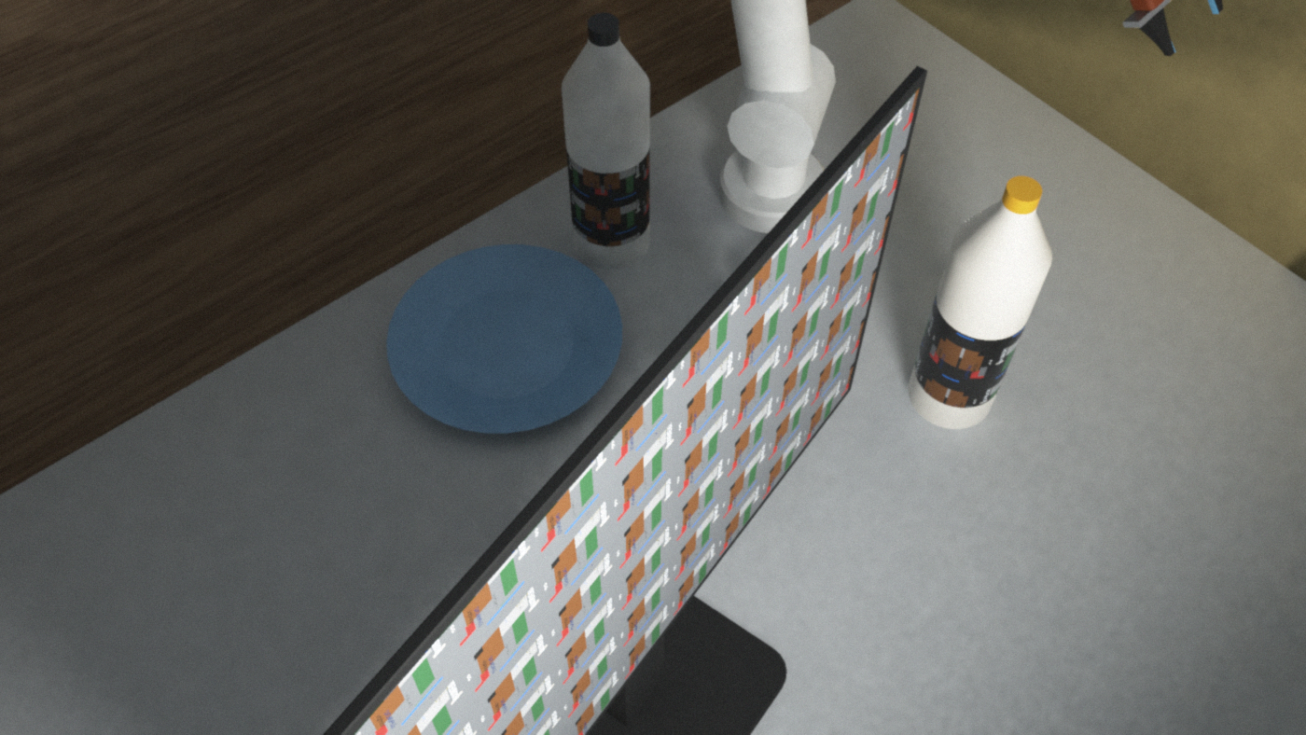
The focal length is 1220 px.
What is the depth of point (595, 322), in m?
1.32
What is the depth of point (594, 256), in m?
1.36
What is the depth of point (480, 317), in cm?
133.3
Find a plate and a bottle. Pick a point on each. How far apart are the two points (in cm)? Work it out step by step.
Plate: at (504, 339), depth ≈ 131.6 cm
Bottle: at (608, 149), depth ≈ 122.3 cm
Offset in the image plane ≈ 22.1 cm
Depth offset = 131.6 - 122.3 = 9.3 cm
Total distance = √(offset in the image plane² + depth offset²) = √(22.1² + 9.3²) = 24.0 cm
